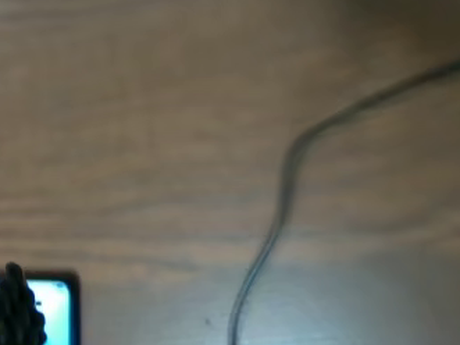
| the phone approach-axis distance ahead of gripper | 7 inches |
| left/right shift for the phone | Left by 5 inches |
